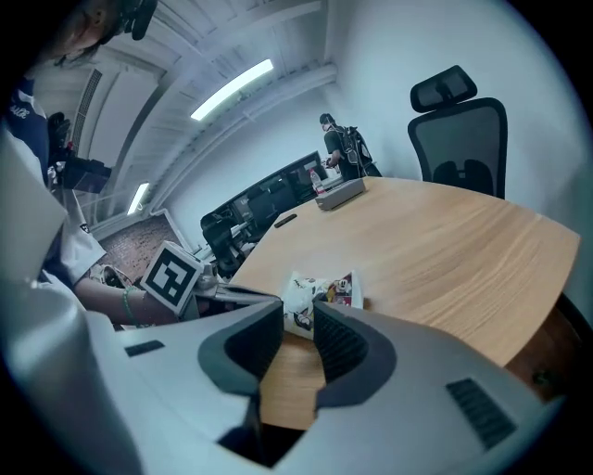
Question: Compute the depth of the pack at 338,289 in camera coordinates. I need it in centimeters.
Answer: about 17.6 centimeters

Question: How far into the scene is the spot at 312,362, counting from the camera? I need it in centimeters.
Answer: about 13.6 centimeters

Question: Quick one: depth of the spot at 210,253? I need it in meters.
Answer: about 1.518 meters

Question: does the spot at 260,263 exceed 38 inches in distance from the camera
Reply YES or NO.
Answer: NO

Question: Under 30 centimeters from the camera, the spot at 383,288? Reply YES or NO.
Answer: YES

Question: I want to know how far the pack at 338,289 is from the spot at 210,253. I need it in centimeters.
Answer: about 172.6 centimeters

